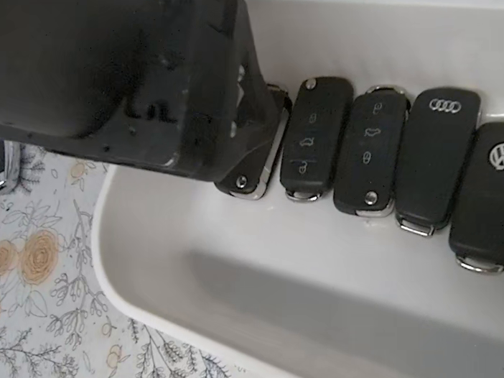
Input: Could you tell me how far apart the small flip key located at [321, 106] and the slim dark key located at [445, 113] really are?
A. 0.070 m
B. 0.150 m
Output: A
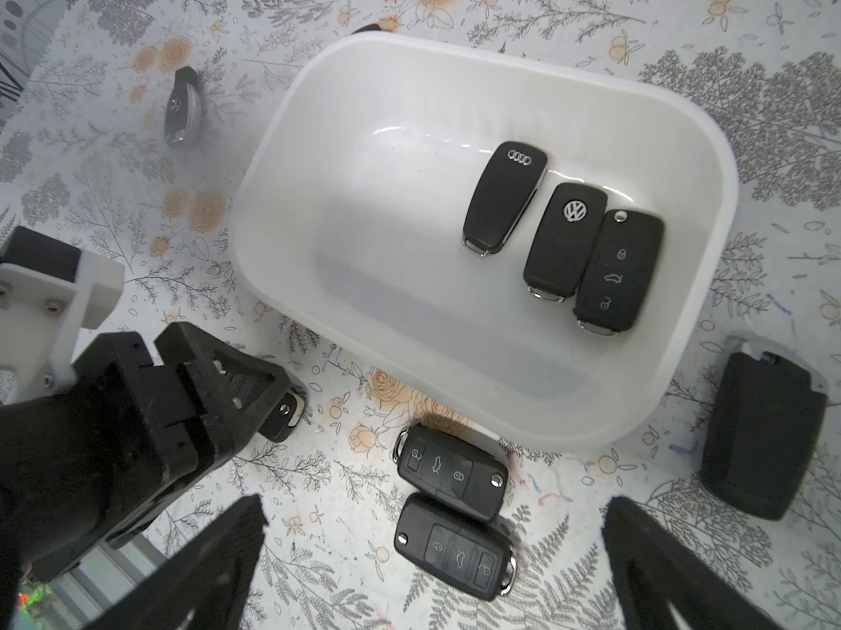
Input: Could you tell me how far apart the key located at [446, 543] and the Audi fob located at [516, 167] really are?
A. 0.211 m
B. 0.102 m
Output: A
